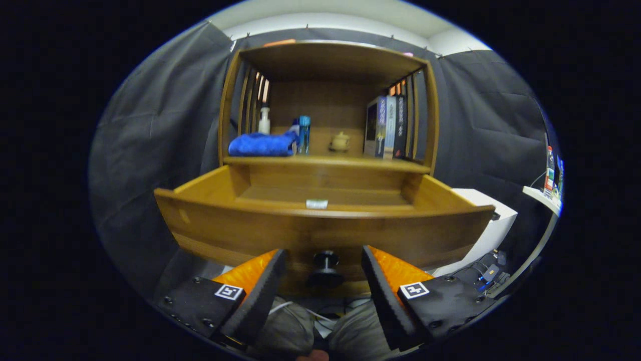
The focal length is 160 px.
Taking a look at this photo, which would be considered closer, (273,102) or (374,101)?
(374,101)

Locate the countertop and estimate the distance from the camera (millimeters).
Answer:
(325, 161), 369 millimeters

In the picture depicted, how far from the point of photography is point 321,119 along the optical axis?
66.6 cm

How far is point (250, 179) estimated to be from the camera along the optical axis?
0.504m

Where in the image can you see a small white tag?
[317,204]

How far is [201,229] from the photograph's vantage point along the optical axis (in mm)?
154

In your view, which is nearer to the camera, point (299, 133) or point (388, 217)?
point (388, 217)

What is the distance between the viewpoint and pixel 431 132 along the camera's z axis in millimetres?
350

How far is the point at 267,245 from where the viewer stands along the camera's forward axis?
0.154m

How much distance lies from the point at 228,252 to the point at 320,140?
64.0 centimetres

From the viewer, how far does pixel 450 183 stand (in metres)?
1.129

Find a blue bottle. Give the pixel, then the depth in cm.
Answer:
(304,135), 58.3 cm

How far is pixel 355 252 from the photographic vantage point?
0.503 ft

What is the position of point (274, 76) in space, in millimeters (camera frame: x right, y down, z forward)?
(-209, -536, 516)

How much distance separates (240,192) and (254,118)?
1.048ft

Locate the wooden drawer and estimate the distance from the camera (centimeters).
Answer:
(240, 227), 14.7 centimeters

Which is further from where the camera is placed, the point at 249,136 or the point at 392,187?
the point at 392,187

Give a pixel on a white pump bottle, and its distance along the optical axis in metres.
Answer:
(264,120), 0.553 metres

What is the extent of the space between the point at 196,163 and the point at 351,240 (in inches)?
42.20

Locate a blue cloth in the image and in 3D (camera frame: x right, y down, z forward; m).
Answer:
[261, 144], at (-0.158, -0.124, 0.381)

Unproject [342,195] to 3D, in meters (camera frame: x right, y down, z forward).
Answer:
(0.055, 0.029, 0.470)

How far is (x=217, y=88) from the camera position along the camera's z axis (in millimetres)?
789

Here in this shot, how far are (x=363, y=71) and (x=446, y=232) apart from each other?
631 mm
